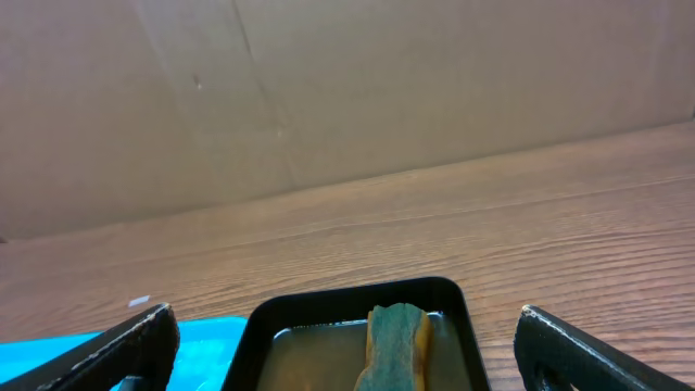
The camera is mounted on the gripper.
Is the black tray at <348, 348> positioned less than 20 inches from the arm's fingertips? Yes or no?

yes

